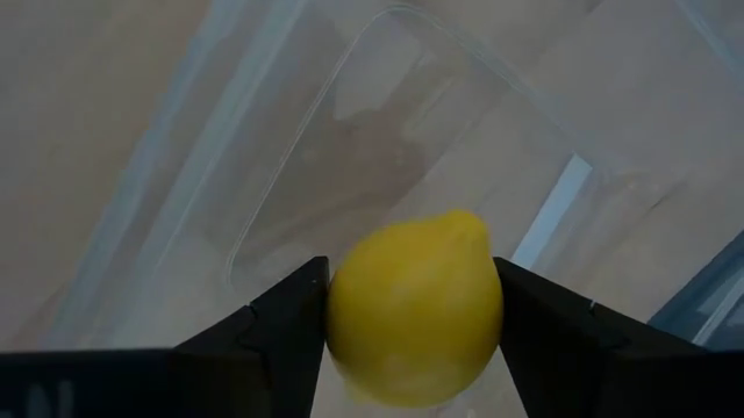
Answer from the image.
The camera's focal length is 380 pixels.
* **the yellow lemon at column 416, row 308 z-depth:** 8.4 cm
